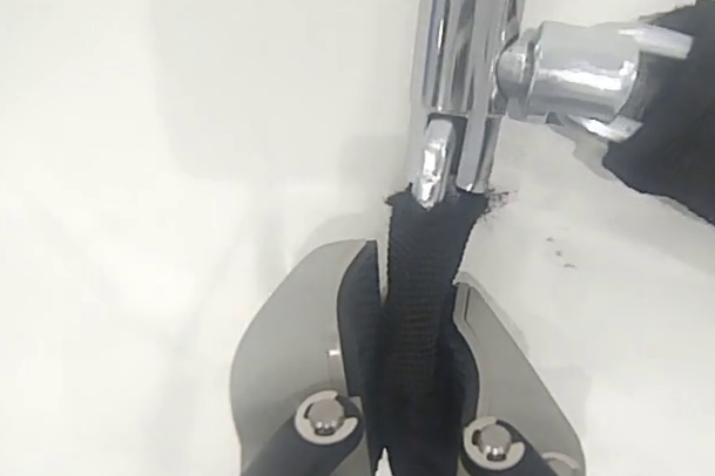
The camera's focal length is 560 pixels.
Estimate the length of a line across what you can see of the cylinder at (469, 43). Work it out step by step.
Physical span ≈ 1.6 cm
Endpoints: (416, 37), (506, 48)
Span in the image = √((506 - 416)² + (48 - 37)²) = 91 px
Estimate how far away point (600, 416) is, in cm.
14.1
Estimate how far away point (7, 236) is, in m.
0.137
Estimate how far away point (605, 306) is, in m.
0.129
